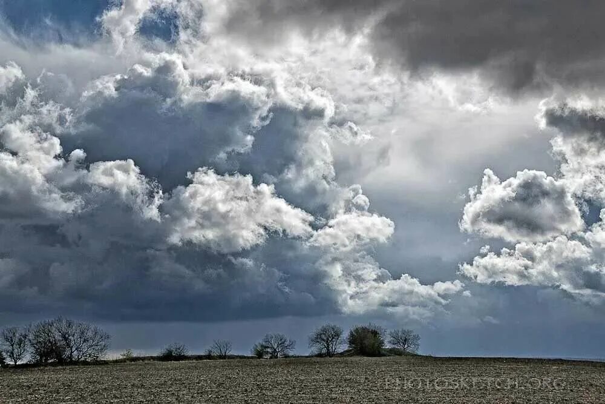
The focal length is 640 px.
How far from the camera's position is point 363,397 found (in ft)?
198

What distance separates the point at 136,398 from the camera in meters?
61.1

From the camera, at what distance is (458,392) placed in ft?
210

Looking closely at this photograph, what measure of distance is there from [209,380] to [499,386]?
1300 inches

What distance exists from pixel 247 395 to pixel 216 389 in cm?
654

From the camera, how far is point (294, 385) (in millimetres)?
69875

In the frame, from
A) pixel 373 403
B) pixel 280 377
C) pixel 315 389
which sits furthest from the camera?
pixel 280 377

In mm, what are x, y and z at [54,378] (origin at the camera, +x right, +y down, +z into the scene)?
(-31078, 22106, 79750)

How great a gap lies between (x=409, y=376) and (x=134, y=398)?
34732mm

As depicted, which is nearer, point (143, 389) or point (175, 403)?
point (175, 403)

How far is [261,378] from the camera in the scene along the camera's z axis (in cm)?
7831

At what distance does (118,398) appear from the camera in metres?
61.5

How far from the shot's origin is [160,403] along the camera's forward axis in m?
57.9

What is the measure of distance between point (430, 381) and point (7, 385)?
160ft

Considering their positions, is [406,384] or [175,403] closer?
[175,403]

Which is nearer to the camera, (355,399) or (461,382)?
(355,399)

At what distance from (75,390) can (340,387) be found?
28246mm

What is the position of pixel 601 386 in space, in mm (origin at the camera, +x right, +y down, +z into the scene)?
(32743, 20129, 69750)

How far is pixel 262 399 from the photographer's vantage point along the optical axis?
59.3 m

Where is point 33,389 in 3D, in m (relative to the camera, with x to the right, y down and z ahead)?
(-29.22, 20.31, 69.25)

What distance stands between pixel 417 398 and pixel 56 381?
4327cm

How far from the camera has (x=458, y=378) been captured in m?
76.3

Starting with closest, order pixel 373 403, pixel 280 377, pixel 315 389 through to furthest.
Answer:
pixel 373 403
pixel 315 389
pixel 280 377
